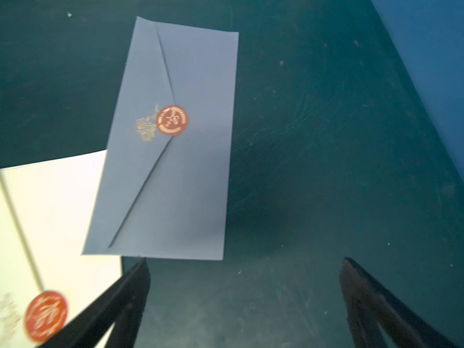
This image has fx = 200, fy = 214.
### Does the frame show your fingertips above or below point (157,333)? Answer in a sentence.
In the frame, the fingertips are above point (157,333).

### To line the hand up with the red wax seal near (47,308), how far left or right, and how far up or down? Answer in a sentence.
To face the red wax seal near (47,308) head-on, the hand should translate 150 millimetres left and 74 millimetres down.

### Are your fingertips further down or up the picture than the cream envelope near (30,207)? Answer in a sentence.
The fingertips are further down in the picture.

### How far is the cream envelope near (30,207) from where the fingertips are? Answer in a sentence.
The gap from the gripper tips to the cream envelope near (30,207) is around 197 millimetres.

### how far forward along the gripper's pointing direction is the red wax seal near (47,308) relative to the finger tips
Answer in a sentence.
The approach-axis offset between the TCP and the red wax seal near (47,308) is 25 millimetres.

